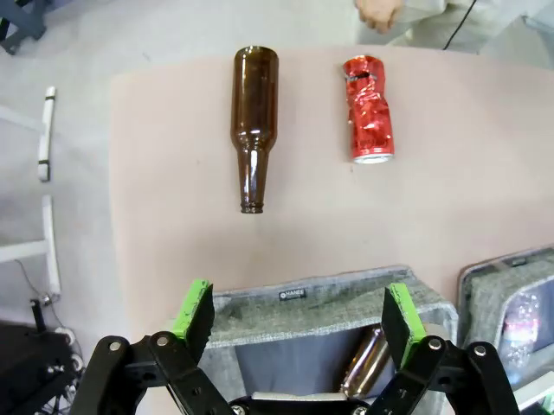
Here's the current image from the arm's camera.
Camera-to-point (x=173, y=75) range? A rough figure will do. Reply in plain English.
Point (x=173, y=75) sits about 40cm away.
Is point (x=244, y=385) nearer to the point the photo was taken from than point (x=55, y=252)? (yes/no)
Yes.
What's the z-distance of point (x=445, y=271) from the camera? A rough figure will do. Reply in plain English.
About 44cm from the camera.
